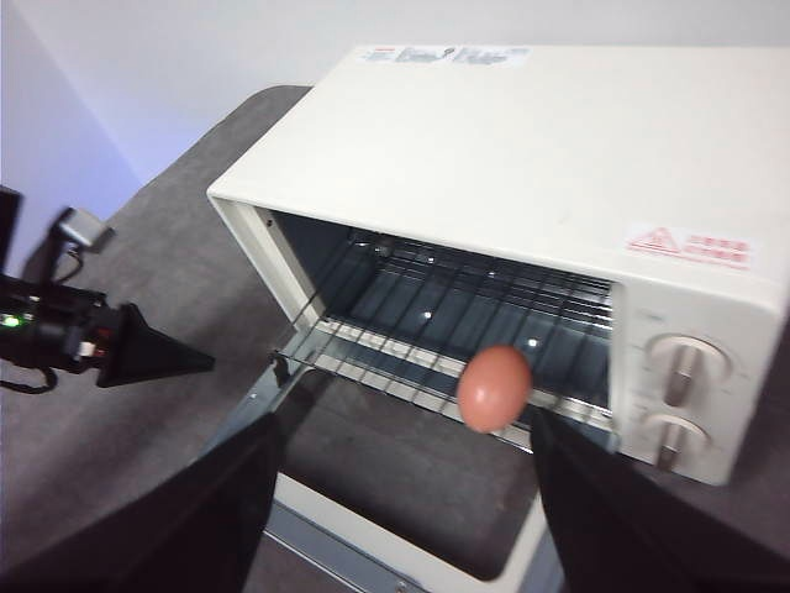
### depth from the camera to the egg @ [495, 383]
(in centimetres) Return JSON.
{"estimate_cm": 36.5}

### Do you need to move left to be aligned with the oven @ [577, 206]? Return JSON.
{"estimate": false}

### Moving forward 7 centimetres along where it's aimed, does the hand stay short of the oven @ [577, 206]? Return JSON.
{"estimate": true}

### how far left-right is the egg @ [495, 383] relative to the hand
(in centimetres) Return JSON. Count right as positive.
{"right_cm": 5.9}

